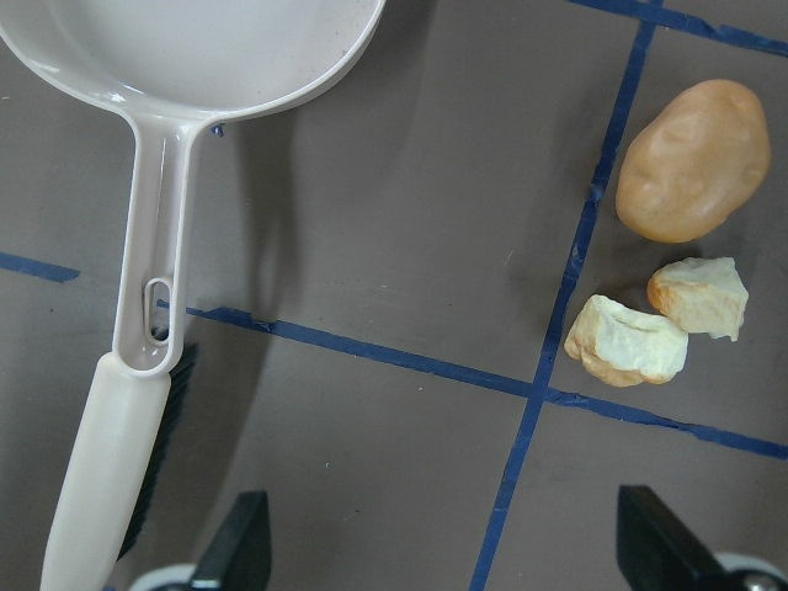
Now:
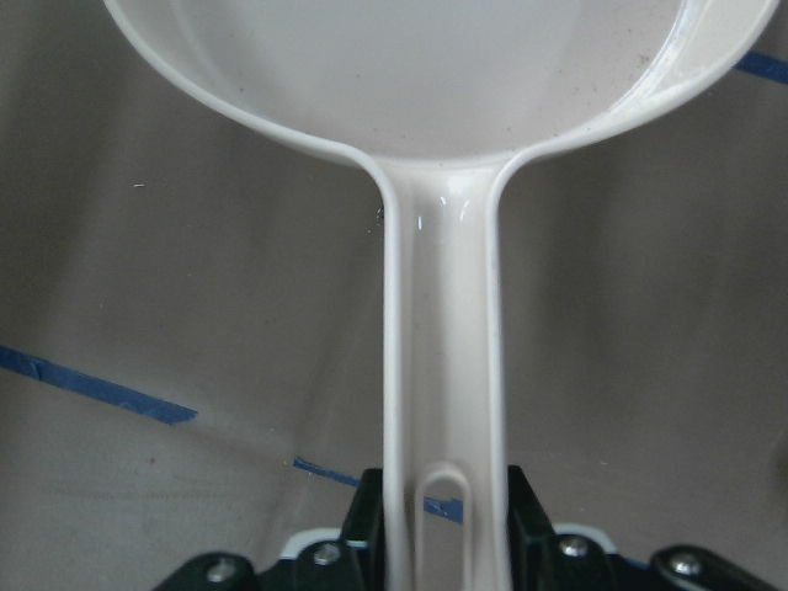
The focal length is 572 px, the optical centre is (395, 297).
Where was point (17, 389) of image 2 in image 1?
out of view
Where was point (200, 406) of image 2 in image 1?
[80, 267]
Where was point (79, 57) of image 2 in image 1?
out of view
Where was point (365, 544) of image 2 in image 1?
on the gripper
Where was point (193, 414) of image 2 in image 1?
[77, 273]
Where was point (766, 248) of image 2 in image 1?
[502, 107]
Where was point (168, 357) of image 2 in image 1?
[50, 230]
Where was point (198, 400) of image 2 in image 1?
[79, 262]
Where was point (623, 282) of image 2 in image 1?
[394, 143]
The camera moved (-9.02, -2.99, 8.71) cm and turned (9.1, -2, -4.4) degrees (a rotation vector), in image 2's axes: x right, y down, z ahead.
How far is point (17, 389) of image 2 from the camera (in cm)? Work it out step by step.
In image 1: out of view, so can't triangulate
Depth ≈ 28.1 cm
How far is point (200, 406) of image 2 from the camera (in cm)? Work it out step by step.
In image 1: (80, 267)
Lens distortion: small
Corrected for the turn = (80, 267) rotated by (-9.1, 2, 4.4) degrees = (105, 335)
Parallax in x = 105 - 200 = -95 px
Pixels from centre = 105 - 395 = -290 px
Depth = (focal length · move right - pixels from centre · move ahead) / parallax = (572 · (-9.02) - (-290) · 8.71) / (-95) = (-5159.44 - (-2525.9)) / (-95) = -2633.54 / (-95) = 27.7 cm
